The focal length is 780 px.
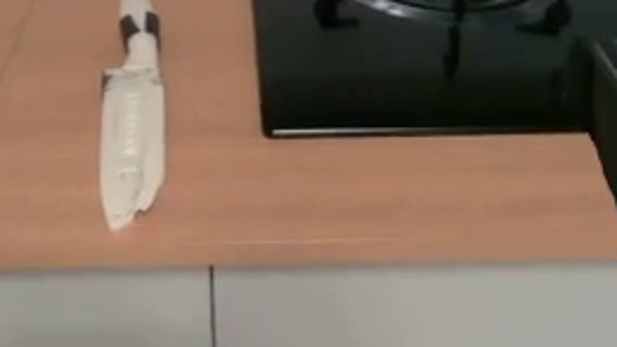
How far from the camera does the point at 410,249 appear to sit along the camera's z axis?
48.0 centimetres

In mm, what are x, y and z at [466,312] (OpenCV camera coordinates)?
(106, 93, 560)

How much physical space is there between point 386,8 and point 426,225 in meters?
0.243

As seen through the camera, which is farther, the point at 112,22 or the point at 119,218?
the point at 112,22

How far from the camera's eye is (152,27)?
0.588 m

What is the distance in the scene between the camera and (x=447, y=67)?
0.599 meters

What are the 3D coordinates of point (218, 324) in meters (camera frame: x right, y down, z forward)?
(-0.063, 0.102, 0.538)

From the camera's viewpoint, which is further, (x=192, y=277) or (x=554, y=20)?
(x=554, y=20)

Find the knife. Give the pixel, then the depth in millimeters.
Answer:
(138, 112), 514 millimeters

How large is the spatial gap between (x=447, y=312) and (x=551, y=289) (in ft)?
0.231

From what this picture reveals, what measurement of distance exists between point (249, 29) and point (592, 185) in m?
0.282

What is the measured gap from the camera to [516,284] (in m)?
0.542

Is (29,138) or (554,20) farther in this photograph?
(554,20)

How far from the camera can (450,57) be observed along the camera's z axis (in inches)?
23.91

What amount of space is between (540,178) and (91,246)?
0.286 meters

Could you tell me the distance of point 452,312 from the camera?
558 mm

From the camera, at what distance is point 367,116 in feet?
1.785

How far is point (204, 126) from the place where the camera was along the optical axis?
0.528m
